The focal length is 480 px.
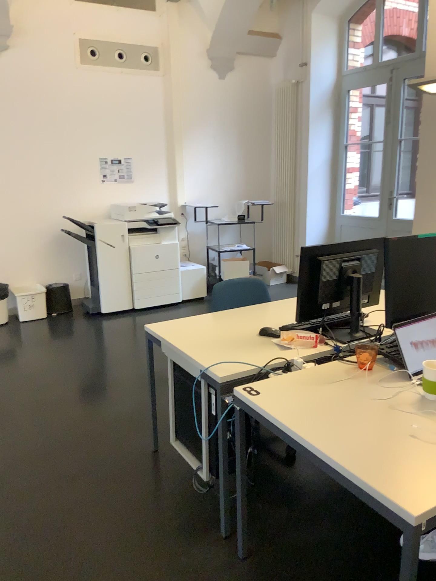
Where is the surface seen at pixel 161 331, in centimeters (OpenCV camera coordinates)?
(-28, 24, 241)

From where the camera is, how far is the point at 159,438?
8.82 ft

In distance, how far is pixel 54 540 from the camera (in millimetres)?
2045

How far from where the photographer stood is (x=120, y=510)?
2209 millimetres

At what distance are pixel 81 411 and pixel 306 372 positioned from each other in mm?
1807

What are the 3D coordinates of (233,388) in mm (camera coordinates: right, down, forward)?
(64, 394, 1831)

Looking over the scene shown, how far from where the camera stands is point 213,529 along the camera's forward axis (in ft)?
6.84

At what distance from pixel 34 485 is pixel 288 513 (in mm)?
1248

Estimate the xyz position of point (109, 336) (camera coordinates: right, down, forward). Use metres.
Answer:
(-1.04, 0.50, 4.64)

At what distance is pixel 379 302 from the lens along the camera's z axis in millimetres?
2129

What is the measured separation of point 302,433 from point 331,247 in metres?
1.01

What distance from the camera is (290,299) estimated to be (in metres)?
3.02

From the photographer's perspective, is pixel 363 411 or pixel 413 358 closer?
pixel 363 411

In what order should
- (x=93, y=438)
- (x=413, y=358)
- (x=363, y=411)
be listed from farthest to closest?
(x=93, y=438) → (x=413, y=358) → (x=363, y=411)

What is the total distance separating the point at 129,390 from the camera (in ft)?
11.3

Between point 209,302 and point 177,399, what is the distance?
0.73 meters

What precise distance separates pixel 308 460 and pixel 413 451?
1.17 metres

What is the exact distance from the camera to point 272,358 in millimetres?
2051

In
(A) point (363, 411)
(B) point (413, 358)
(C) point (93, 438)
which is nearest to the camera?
(A) point (363, 411)

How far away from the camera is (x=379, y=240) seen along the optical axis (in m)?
2.05

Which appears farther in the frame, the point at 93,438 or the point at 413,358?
the point at 93,438

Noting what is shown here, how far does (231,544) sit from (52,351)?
8.96 ft
